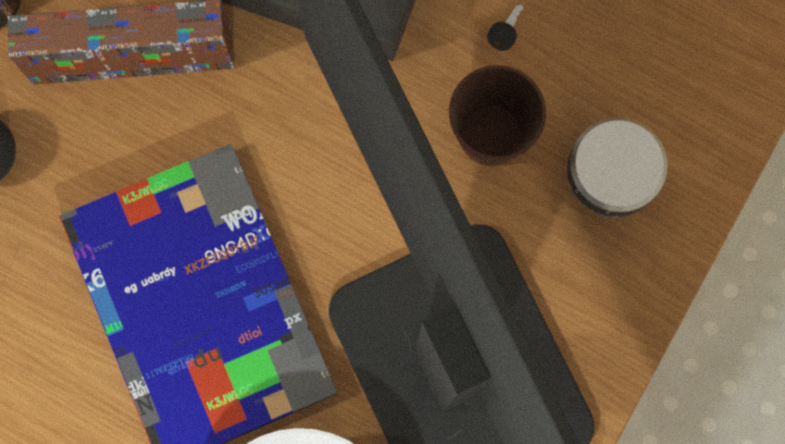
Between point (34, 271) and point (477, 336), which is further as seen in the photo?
point (34, 271)

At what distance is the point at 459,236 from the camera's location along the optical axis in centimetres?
79.8

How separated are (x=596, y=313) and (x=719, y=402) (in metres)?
0.715

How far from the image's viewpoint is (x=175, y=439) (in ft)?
4.051

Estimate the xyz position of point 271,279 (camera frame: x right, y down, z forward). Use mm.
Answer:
(-105, 50, 1259)

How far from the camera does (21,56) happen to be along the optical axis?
1.225 m

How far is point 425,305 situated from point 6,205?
386mm

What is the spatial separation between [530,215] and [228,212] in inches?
10.59

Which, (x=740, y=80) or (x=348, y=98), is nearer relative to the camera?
(x=348, y=98)

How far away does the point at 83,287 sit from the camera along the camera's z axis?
4.193 ft

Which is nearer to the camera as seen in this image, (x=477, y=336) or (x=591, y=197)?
(x=477, y=336)

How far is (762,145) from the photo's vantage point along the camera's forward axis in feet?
4.268

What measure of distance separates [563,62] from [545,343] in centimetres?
25.9

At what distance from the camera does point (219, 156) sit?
1.278 metres

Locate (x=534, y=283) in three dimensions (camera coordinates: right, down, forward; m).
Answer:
(0.126, 0.055, 1.279)

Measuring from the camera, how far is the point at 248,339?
1.250 meters

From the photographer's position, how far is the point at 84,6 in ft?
4.341

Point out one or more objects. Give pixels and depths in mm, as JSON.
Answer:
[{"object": "book", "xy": [197, 303], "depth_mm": 1255}, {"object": "key", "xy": [504, 31], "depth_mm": 1316}]
